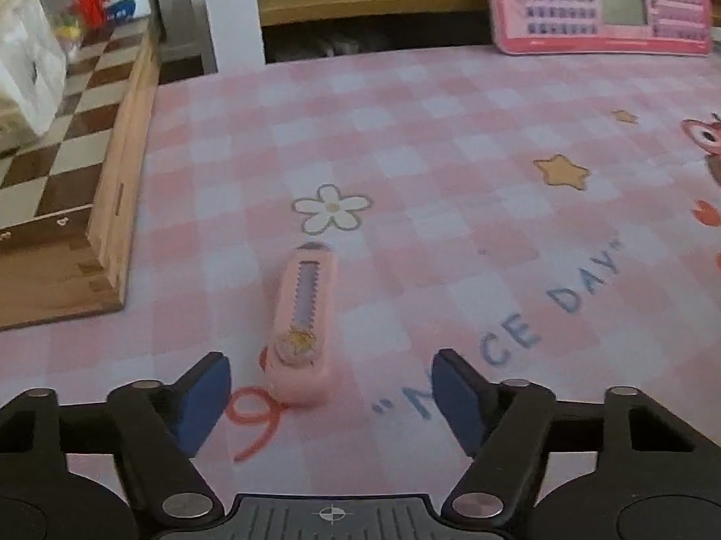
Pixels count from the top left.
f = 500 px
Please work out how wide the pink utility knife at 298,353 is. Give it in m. 0.021m
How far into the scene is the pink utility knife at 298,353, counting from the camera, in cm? 17.8cm
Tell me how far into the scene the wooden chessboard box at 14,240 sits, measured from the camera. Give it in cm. 18.0cm
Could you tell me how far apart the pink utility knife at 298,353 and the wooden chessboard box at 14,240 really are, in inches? 5.1in
